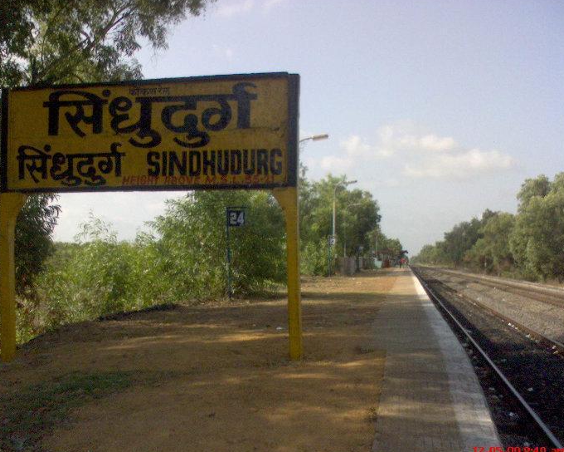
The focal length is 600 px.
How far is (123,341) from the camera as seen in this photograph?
1084 centimetres

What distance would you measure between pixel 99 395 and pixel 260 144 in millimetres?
4218

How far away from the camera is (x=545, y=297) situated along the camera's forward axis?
26776 millimetres

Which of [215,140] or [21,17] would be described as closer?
[215,140]

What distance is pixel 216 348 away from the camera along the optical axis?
9904mm

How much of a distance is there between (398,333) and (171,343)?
443 cm

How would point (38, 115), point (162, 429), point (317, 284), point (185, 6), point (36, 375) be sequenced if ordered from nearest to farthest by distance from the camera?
point (162, 429), point (36, 375), point (38, 115), point (185, 6), point (317, 284)

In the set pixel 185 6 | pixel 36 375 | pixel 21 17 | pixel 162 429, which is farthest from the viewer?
pixel 185 6

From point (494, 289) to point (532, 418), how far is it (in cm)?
2955

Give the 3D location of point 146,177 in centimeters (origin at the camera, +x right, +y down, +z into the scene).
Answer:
(-212, -76, 930)

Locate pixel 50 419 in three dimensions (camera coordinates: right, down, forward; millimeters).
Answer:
(-2385, 1984, 6109)

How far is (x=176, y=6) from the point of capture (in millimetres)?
14668

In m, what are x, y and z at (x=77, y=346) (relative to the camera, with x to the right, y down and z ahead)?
(-3.58, 2.10, 10.42)

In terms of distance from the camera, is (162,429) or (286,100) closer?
(162,429)

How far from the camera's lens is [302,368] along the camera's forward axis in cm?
825

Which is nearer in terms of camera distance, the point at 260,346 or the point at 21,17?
the point at 260,346

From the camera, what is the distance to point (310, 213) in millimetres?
52577

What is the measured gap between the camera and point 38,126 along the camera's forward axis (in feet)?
31.5

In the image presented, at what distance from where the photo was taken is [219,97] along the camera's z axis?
30.1 feet

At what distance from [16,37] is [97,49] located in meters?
2.41

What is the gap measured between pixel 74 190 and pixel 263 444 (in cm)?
588

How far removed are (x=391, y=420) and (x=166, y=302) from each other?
1357 centimetres

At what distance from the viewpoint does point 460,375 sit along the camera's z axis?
25.9ft
